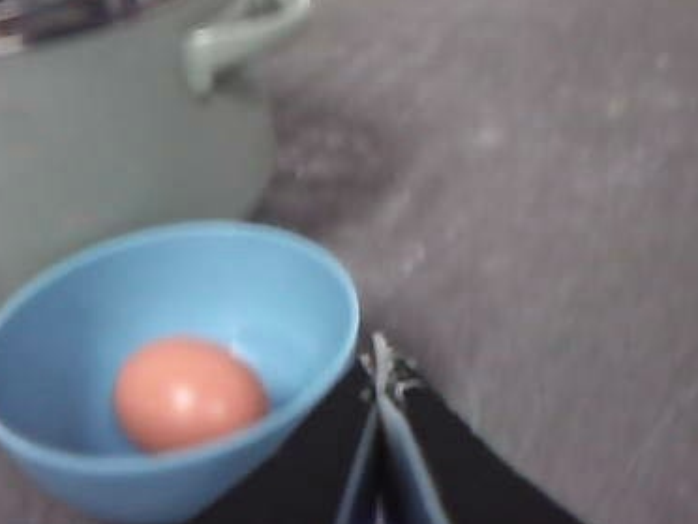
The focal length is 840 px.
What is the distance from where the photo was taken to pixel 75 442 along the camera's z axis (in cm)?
28.3

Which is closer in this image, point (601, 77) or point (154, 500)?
point (154, 500)

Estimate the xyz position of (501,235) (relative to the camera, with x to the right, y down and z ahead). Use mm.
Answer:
(73, -13, 401)

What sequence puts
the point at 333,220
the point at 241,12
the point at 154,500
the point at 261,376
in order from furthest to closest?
1. the point at 333,220
2. the point at 241,12
3. the point at 261,376
4. the point at 154,500

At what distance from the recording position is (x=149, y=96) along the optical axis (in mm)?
314

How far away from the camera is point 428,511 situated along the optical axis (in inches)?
3.54

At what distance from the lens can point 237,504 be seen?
0.088m

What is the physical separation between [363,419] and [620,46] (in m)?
0.541

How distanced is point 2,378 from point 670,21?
53.3 cm

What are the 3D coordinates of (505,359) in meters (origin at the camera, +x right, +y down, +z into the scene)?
(0.061, 0.038, 0.330)

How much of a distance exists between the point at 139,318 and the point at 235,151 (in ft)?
0.277

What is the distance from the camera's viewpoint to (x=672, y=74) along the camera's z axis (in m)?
0.538

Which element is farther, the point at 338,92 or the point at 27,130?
the point at 338,92

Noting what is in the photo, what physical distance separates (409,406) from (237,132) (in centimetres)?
26.4

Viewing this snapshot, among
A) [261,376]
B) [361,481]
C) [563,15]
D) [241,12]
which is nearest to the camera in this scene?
[361,481]

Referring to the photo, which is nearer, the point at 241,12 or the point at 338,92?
the point at 241,12

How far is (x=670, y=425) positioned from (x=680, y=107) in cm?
26.6

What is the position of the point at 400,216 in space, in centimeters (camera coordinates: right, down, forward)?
(2.6, -2.3, 42.3)

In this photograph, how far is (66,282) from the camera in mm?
306

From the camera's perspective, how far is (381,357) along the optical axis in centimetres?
12.9

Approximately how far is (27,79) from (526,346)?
0.207 m

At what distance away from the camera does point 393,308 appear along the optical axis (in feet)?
1.190

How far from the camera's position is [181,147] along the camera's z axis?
0.332 metres
